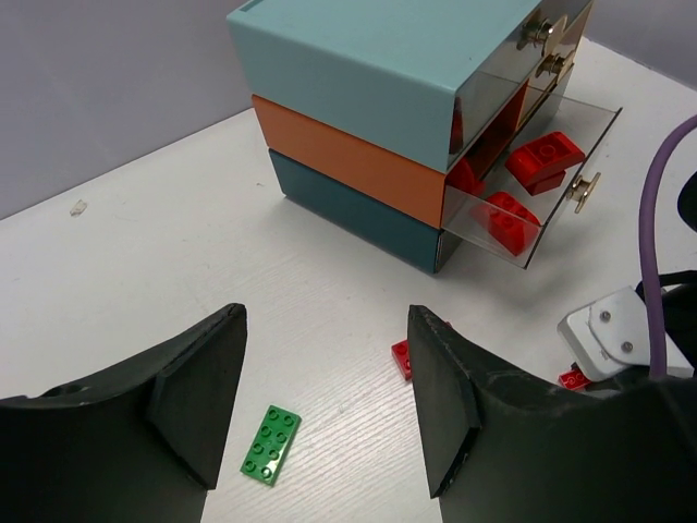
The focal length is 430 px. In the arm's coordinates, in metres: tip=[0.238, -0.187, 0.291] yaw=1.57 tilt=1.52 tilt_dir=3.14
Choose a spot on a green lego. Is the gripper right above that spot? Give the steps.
Green lego: pixel (270, 444)
Where the gripper would land: (364, 473)
Gap right in the picture ≈ -0.086 m
Gap up in the picture ≈ 0.024 m
Picture right, in the arm's axes = (cos(yaw), sin(yaw)) = (cos(1.57), sin(1.57)) = (0.001, 1.000)
Picture up, in the arm's axes = (-sin(yaw), cos(yaw)) = (-1.000, 0.001)
Move = gap right × picture right + gap up × picture up = -0.086 × (0.001, 1.000) + 0.024 × (-1.000, 0.001) = (-0.024, -0.086) m
Target = tip + move = (0.238, -0.187) + (-0.024, -0.086) = (0.214, -0.273) m
Distance to move = √((-0.024)² + (-0.086)²) = 0.089 m
Lined up (within 0.02 m)? 0.089 ≥ 0.02, so no
